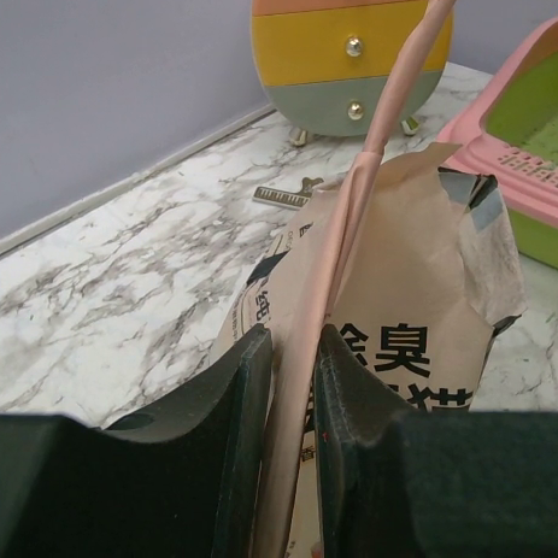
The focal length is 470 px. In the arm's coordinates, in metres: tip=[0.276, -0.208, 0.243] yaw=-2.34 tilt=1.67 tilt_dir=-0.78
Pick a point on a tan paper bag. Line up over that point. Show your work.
Tan paper bag: at (401, 259)
Spot straight below the gripper: (334, 551)
Offset right in the image ~ 0.040 m
Offset up in the image ~ 0.040 m
Image right, in the arm's axes = (cos(yaw), sin(yaw)) = (cos(-2.34), sin(-2.34)) = (-0.696, -0.718)
Image up, in the arm's axes = (-sin(yaw), cos(yaw)) = (0.718, -0.696)
Move = offset right * image right + offset up * image up = 0.040 * (-0.696, -0.718) + 0.040 * (0.718, -0.696) = (0.001, -0.057) m
Target = tip + move = (0.276, -0.208) + (0.001, -0.057) = (0.277, -0.265) m
Distance to move = sqrt(0.001**2 + (-0.057)**2) = 0.057 m
Lined up before the move (within 0.02 m)? 0.057 >= 0.02, so no
